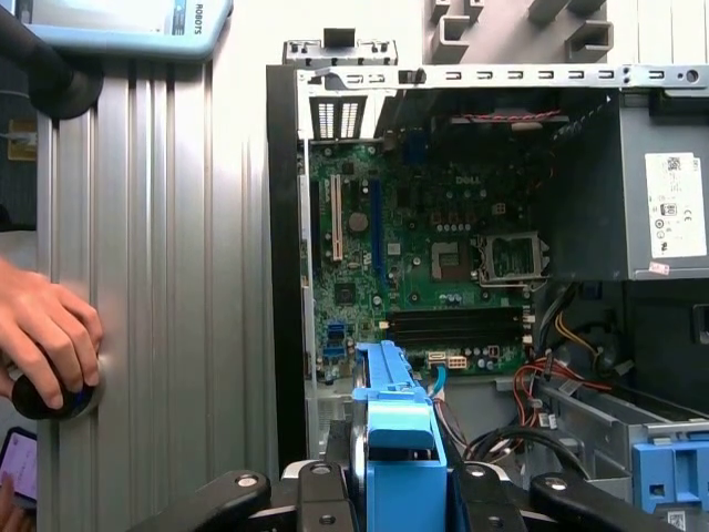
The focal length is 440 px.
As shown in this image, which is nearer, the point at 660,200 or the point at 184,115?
the point at 660,200

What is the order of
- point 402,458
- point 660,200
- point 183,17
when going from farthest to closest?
point 183,17 → point 660,200 → point 402,458

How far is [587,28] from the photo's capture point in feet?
1.460

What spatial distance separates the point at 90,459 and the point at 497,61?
1.980 ft

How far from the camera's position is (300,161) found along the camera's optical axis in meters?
0.299

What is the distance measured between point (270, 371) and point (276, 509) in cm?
36.5

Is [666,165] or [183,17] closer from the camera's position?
[666,165]

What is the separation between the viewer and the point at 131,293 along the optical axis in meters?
0.455

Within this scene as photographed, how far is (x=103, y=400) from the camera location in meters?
0.450

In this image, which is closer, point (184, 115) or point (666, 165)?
point (666, 165)

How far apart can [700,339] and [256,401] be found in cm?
39.4

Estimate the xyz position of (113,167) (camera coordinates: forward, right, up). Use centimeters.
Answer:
(45.6, -25.3, 10.9)

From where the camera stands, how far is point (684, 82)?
31.1cm

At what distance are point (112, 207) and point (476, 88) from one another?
376 millimetres

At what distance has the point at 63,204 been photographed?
0.453m

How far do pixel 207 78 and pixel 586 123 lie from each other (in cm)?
37.4

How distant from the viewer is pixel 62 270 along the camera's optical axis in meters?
0.452

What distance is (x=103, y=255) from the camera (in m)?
0.454

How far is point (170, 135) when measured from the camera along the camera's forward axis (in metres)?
0.460

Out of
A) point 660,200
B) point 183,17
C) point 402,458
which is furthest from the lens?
point 183,17

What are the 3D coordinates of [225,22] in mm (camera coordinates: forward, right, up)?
(466, -138, 267)

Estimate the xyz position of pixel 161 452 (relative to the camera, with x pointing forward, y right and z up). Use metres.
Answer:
(0.452, -0.201, -0.188)

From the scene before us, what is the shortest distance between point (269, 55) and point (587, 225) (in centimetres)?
36.1
